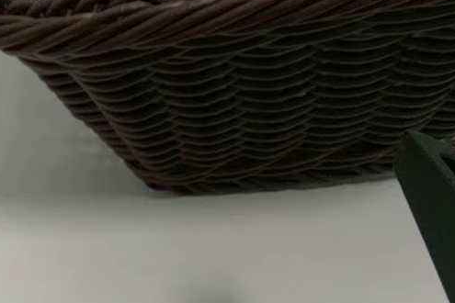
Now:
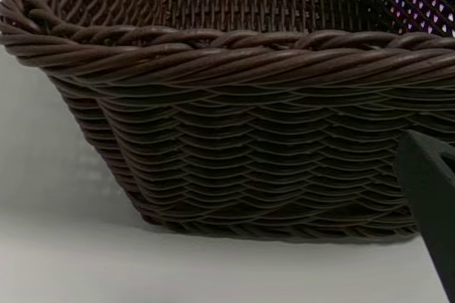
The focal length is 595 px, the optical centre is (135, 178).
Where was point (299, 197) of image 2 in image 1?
[300, 142]
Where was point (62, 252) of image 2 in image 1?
[69, 231]
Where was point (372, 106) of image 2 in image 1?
[358, 36]
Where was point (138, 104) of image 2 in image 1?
[110, 71]
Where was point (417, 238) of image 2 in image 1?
hidden
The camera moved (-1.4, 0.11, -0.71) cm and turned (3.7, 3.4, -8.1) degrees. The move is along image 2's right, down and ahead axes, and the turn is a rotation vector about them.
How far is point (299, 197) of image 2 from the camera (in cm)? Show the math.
In image 1: (300, 142)
Lens distortion: small
With the camera's turn undone = (300, 142) rotated by (-3.7, -3.4, 8.1) degrees = (263, 201)
Disparity in x = 263 - 299 = -36 px
Pixels from centre = 263 - 135 = 128 px
Depth = (focal length × move right - pixels from centre × move ahead) / disparity = (595 × (-1.4) - 128 × (-0.71)) / (-36) = (-833 - (-90.88)) / (-36) = -742.12 / (-36) = 20.6 cm
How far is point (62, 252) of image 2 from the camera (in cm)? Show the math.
In image 1: (69, 231)
Lens distortion: small
With the camera's turn undone = (69, 231) rotated by (-3.7, -3.4, 8.1) degrees = (23, 258)
Disparity in x = 23 - 62 = -39 px
Pixels from centre = 23 - 135 = -112 px
Depth = (focal length × move right - pixels from centre × move ahead) / disparity = (595 × (-1.4) - (-112) × (-0.71)) / (-39) = (-833 - 79.52) / (-39) = -912.52 / (-39) = 23.4 cm
